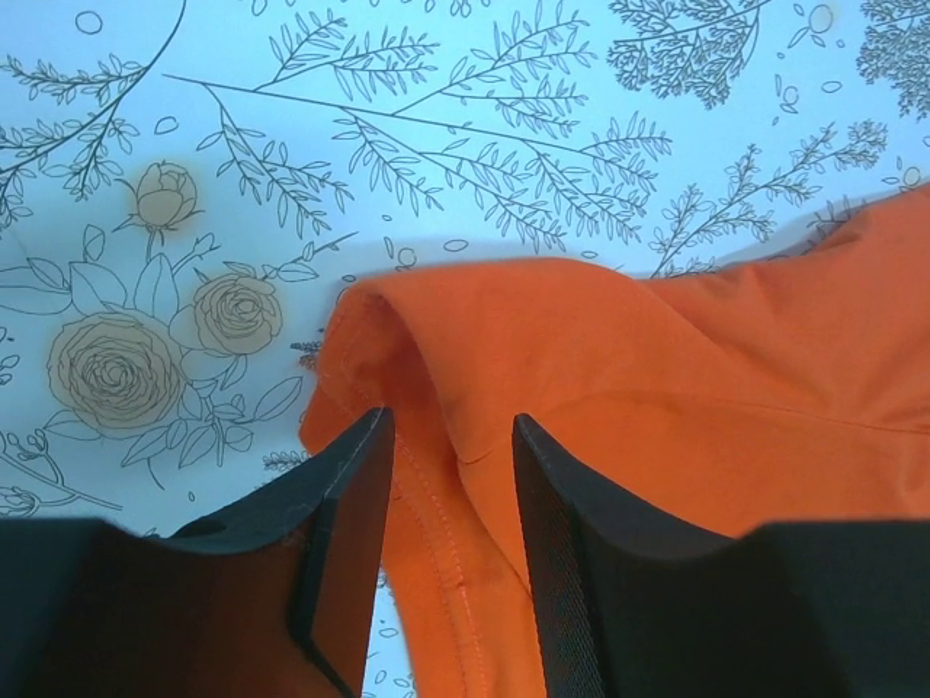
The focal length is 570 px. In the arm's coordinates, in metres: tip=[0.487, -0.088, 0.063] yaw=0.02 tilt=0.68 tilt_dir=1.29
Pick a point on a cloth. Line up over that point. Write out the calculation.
Cloth: at (747, 396)
Spot straight below the gripper: (431, 397)
Gap right in the picture ≈ 0.120 m
Gap up in the picture ≈ -0.011 m
Picture right, in the arm's axes = (cos(yaw), sin(yaw)) = (cos(0.02), sin(0.02)) = (1.000, 0.020)
Picture up, in the arm's axes = (-sin(yaw), cos(yaw)) = (-0.020, 1.000)
Move = gap right * picture right + gap up * picture up = 0.120 * (1.000, 0.020) + (-0.011) * (-0.020, 1.000) = (0.120, -0.009) m
Goal = tip + move = (0.487, -0.088) + (0.120, -0.009) = (0.607, -0.097) m
Length of the move = sqrt(0.120^2 + (-0.009)^2) = 0.120 m
Lined up to begin with (within 0.02 m)? 0.120 >= 0.02, so no
